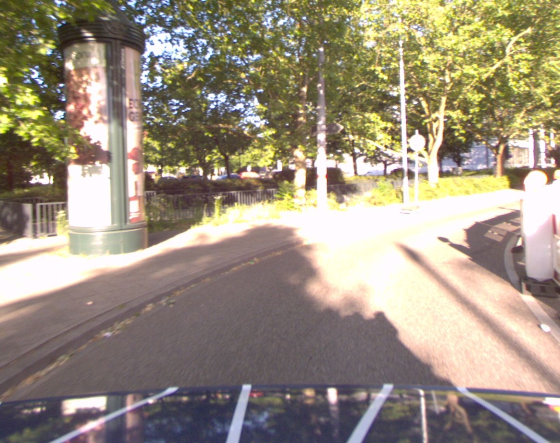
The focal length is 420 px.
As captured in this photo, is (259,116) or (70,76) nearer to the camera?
(70,76)

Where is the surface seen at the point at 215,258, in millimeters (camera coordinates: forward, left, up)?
(8055, 1299, -688)

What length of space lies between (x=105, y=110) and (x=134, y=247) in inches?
104

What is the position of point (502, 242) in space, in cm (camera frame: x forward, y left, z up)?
(1040, -514, -45)

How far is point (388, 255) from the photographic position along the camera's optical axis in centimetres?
900

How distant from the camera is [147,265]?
7393 millimetres

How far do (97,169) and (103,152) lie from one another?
0.32 meters

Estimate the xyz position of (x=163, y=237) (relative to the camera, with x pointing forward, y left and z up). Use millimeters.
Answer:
(10528, 3033, -403)

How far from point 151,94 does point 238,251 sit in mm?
12040

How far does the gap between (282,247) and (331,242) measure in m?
1.79

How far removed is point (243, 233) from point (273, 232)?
0.82m

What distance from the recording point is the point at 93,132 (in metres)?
7.29

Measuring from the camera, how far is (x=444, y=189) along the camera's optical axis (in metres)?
23.5

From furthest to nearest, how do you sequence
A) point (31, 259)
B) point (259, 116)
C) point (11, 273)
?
point (259, 116) → point (31, 259) → point (11, 273)

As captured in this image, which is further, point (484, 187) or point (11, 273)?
point (484, 187)

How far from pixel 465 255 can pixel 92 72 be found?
8.18 metres

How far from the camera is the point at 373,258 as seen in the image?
338 inches

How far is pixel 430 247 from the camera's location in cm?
989

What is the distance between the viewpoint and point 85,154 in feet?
23.9

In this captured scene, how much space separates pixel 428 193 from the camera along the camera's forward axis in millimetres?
22438

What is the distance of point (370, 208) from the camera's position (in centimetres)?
1783

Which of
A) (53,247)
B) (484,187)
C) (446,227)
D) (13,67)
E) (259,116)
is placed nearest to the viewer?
(13,67)

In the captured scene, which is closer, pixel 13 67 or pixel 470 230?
pixel 13 67
